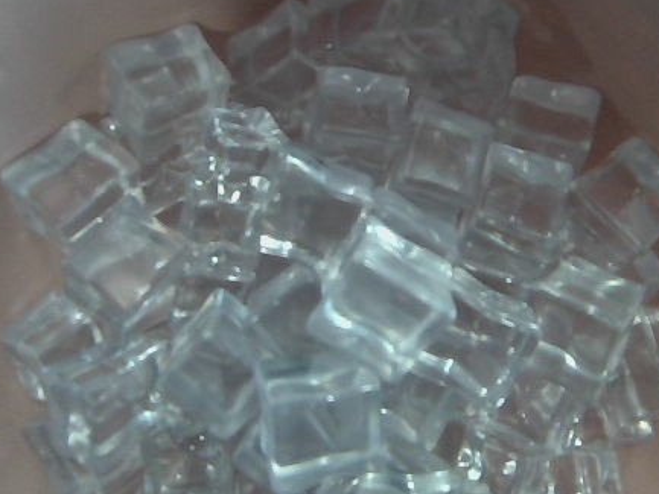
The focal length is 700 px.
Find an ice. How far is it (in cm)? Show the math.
Pixel: (66, 183)
Edges: (22, 216), (120, 147)
Size in the image = sqrt((120 - 22)^2 + (216 - 147)^2) = 120 px
Real size ≈ 2.8 cm
Depth = focal length * real size / size in the image = 700 * 2.8 / 120 = 16.3 cm
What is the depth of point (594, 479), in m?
0.181
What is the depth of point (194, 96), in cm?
16.9
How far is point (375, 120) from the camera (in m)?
0.166
